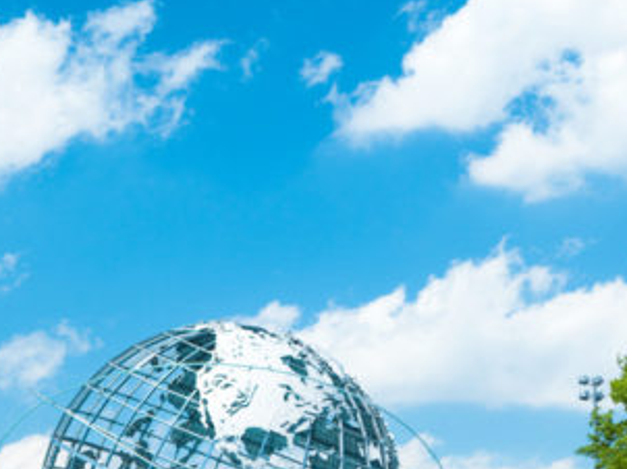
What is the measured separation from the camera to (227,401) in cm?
3673

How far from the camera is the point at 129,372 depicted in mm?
39020

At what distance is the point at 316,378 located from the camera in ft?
127

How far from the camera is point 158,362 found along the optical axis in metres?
39.0

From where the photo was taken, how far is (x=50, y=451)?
39884 mm

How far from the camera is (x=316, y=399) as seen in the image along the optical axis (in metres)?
38.0

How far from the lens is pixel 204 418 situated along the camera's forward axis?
121 ft

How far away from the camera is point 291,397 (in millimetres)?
37404

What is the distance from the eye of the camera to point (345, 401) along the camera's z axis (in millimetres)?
39360
